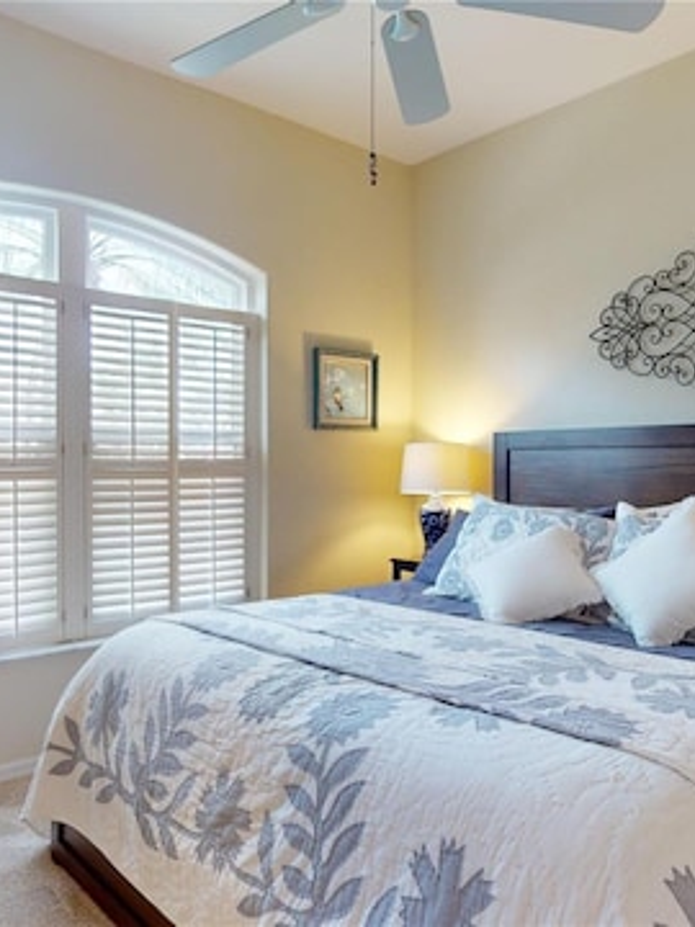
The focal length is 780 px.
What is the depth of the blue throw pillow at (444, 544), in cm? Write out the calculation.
Endpoints: (461, 510), (420, 584)
True size ≈ 35.0 cm
Size in the image = √((461 - 420)² + (584 - 510)²) = 85 px
Distance = focal length × true size / size in the image = 780 × 35.0 / 85 = 321.2 cm
